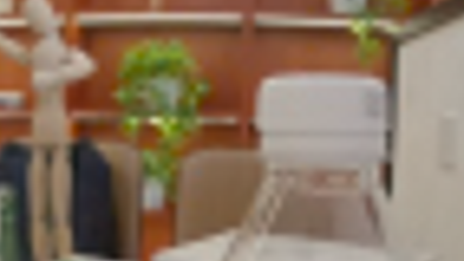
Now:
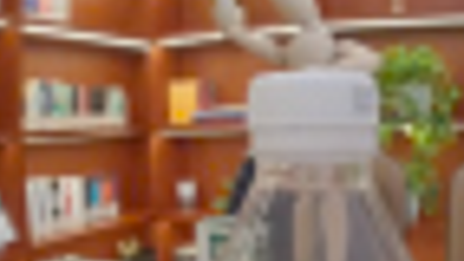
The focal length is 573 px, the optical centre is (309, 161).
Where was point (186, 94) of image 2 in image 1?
out of view
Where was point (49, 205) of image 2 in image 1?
out of view
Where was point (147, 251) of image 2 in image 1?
out of view
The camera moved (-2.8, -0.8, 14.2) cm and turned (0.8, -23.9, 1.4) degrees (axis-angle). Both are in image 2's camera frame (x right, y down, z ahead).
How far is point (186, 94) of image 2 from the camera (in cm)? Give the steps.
Match in image 1: out of view, so can't triangulate
Estimated depth ≈ 256.2 cm
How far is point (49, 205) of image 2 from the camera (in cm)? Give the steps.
Match in image 1: out of view, so can't triangulate
Estimated depth ≈ 210.8 cm
